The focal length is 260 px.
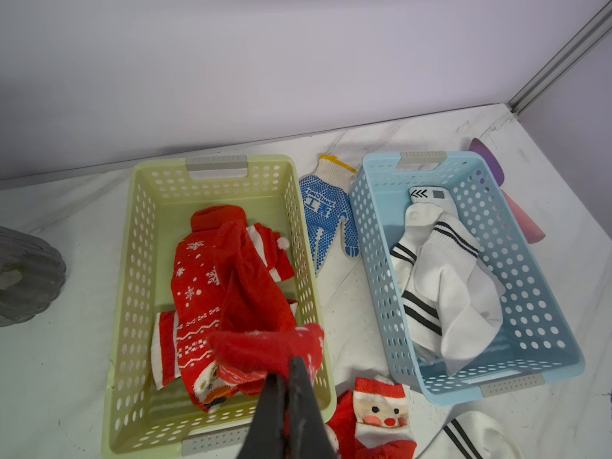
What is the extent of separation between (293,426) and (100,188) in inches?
17.85

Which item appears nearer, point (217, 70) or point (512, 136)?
point (217, 70)

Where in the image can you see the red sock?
[259,349]

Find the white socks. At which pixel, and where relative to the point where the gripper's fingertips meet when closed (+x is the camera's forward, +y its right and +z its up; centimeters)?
(449,293), offset (24.6, 18.7, -2.8)

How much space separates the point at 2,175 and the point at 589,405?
918 millimetres

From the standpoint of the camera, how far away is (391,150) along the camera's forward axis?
512 millimetres

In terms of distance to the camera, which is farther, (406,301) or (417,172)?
(417,172)

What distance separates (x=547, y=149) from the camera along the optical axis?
25.08 inches

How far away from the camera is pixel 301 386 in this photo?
7.8 cm

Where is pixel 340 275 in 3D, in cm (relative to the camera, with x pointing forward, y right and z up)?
(39.4, 5.0, -6.4)

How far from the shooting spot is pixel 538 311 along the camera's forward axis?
359mm

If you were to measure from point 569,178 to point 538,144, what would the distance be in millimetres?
99

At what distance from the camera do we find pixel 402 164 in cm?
40.3

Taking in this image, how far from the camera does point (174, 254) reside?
32.9cm

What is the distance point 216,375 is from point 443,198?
0.433 metres

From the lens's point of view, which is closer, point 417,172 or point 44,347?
point 44,347

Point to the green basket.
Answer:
[151, 222]

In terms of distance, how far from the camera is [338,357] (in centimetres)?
34.9

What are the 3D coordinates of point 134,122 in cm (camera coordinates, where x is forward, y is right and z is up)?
(37.1, -25.8, 15.1)

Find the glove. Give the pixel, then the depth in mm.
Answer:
(326,214), 425 mm

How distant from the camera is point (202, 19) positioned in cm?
29.3
